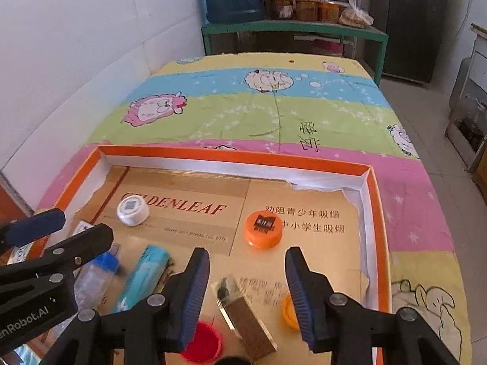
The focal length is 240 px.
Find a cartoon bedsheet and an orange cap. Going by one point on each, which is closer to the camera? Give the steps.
Cartoon bedsheet: at (274, 102), depth ≈ 34.1 cm
Orange cap: at (263, 226), depth ≈ 18.4 cm
Depths: 18.4 < 34.1
Closer: orange cap
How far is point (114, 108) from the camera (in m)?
0.40
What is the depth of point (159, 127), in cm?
31.9
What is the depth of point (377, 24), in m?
1.42
